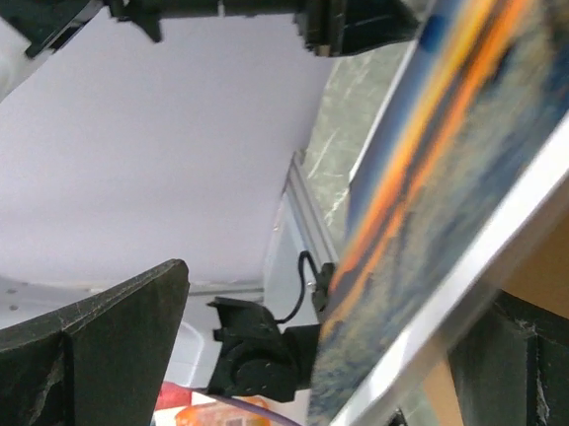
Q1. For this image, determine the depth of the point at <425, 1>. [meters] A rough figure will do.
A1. About 0.33 m

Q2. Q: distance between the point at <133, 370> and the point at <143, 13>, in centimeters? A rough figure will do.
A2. About 24 cm

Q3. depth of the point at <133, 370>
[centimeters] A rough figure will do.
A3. About 11 cm

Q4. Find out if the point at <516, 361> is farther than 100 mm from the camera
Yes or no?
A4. No

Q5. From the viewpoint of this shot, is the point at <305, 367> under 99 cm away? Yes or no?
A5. Yes

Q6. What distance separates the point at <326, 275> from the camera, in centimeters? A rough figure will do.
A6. About 49 cm

